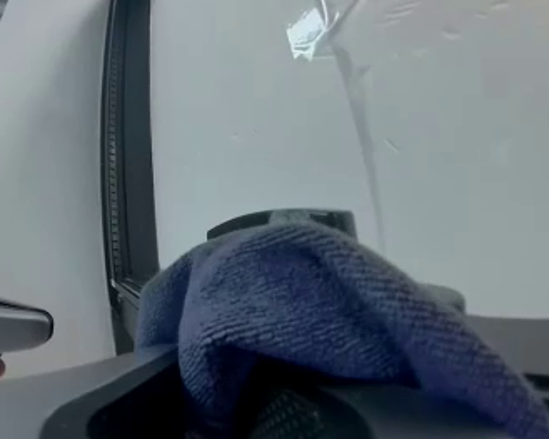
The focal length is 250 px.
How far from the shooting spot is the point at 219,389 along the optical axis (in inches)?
3.17

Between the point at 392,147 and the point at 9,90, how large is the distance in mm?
679

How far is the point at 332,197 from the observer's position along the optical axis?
0.177m

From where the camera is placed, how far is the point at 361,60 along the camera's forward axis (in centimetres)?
15.4

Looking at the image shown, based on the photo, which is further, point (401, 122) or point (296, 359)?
point (401, 122)

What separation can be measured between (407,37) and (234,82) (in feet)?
0.579

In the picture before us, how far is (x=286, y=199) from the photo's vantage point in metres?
0.208

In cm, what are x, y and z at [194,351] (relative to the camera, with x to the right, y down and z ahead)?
(-2.6, 4.6, 7.7)

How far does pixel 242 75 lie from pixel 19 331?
292mm

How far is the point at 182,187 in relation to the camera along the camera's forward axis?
349 mm

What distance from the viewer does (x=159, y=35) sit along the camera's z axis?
0.420 m

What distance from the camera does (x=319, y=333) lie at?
81mm

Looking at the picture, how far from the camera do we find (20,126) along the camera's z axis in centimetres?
33.6

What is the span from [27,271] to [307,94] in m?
0.545

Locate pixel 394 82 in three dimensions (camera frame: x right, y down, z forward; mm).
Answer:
(74, -80, 141)

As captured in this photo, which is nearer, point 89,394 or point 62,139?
point 89,394

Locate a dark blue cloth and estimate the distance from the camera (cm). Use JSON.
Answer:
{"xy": [332, 316], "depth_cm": 8.3}

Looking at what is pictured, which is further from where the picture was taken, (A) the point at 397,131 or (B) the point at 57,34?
(B) the point at 57,34
